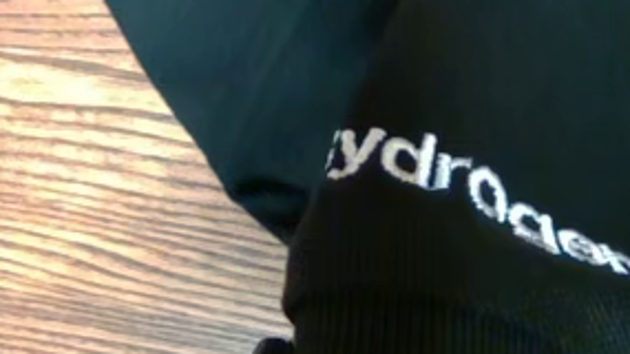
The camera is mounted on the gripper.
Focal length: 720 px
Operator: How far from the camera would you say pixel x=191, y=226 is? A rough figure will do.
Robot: around 8in
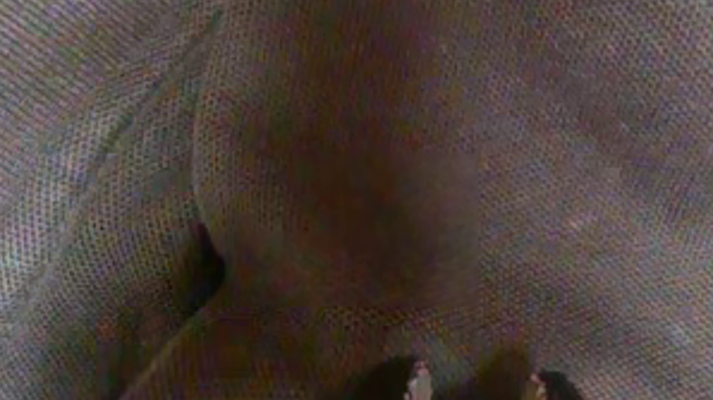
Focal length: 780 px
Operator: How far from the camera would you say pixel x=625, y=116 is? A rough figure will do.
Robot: around 4in
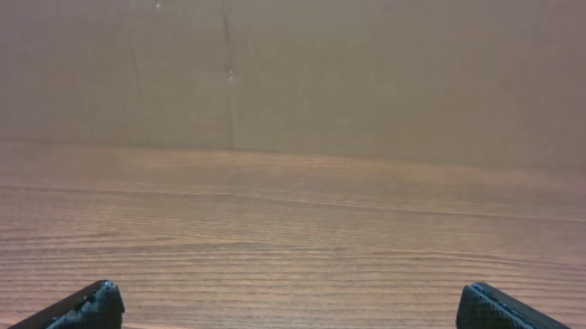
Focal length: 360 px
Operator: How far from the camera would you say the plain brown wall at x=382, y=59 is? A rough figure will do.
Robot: around 22in
